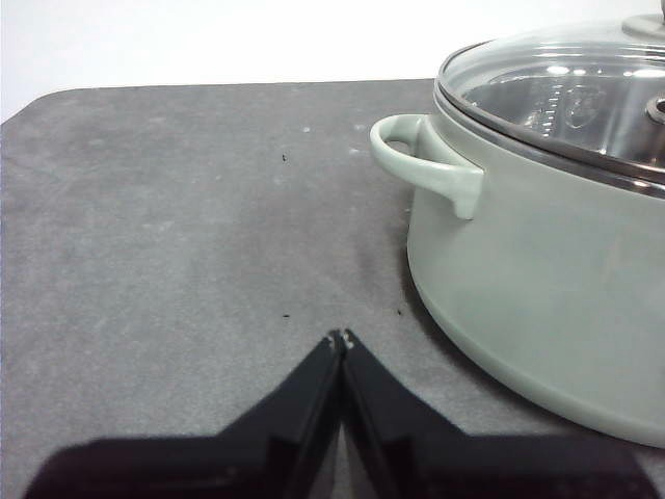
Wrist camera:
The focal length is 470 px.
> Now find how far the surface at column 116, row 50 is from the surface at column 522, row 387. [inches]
28.1
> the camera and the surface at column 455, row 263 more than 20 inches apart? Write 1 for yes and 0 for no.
0
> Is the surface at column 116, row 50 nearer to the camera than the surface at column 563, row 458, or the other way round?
surface at column 563, row 458
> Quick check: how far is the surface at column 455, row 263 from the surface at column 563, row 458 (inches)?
7.2
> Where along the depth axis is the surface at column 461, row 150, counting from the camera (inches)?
8.4
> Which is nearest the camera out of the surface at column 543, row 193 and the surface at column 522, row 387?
surface at column 543, row 193
